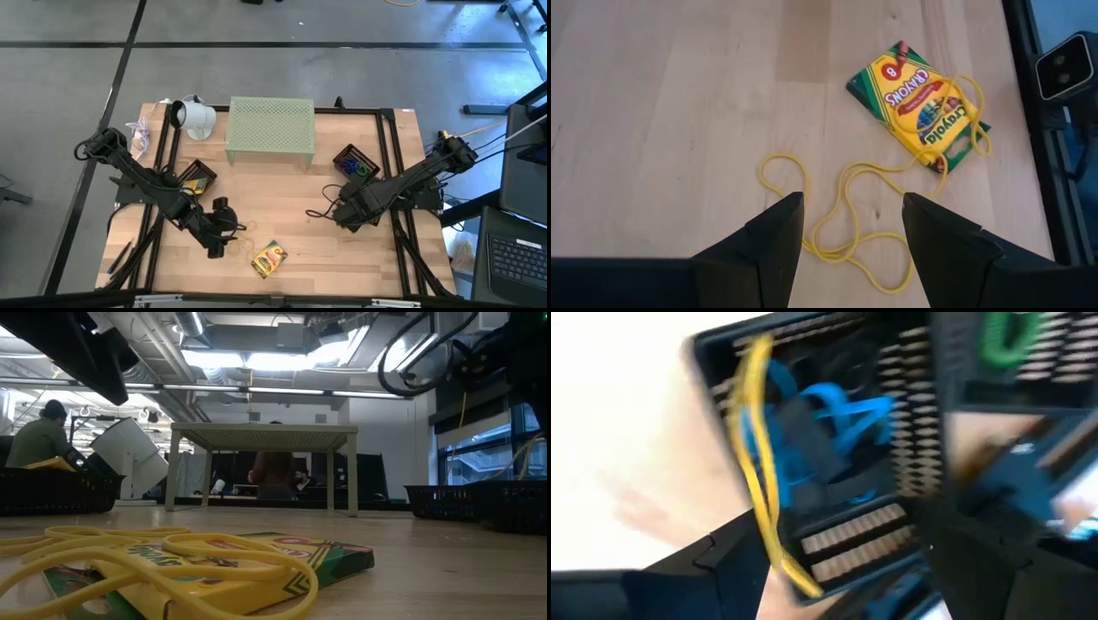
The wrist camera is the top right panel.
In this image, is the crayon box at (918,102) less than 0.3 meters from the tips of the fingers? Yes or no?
yes

